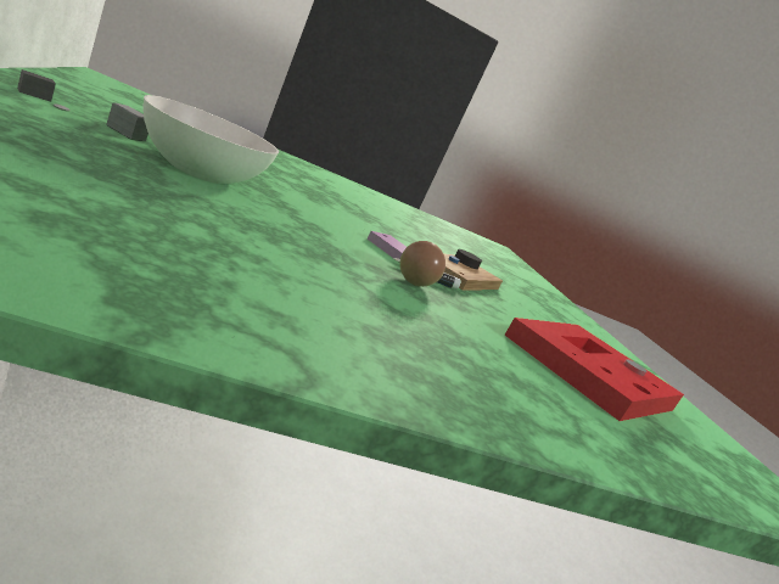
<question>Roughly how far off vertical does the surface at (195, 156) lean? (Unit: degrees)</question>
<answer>33</answer>
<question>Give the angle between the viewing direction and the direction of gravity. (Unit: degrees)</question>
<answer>73</answer>
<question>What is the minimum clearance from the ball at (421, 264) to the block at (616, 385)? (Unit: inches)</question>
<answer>4.0</answer>
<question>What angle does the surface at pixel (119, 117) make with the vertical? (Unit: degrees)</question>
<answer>0</answer>
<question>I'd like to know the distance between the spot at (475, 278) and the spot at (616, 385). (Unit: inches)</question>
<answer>11.1</answer>
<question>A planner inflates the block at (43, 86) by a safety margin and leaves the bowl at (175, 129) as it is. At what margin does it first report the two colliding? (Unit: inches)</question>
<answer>5.2</answer>
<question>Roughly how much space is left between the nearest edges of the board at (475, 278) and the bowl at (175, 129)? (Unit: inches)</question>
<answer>9.8</answer>
